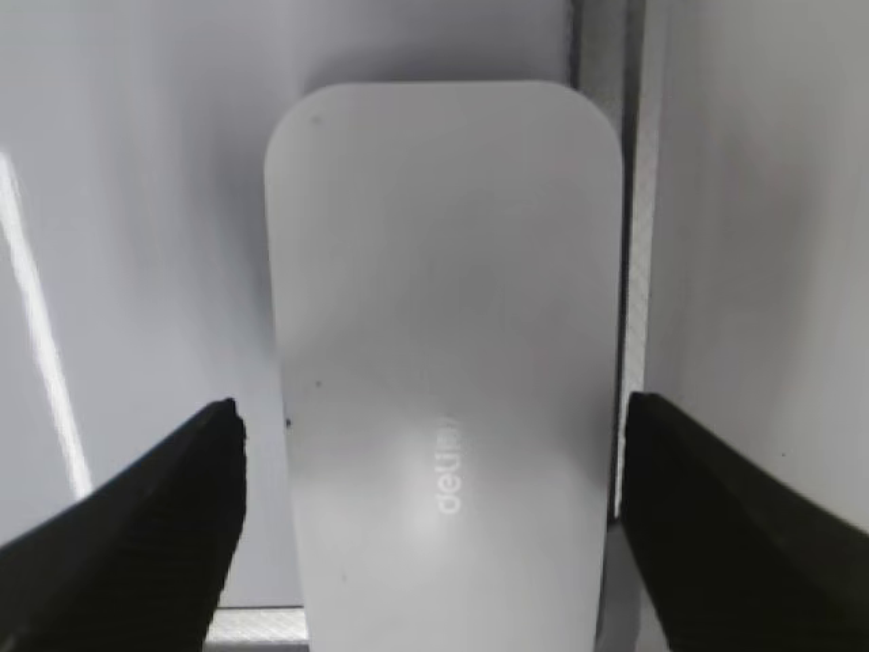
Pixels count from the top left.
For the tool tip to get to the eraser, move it 0.3 cm to the right, 1.4 cm up and 0.7 cm forward.
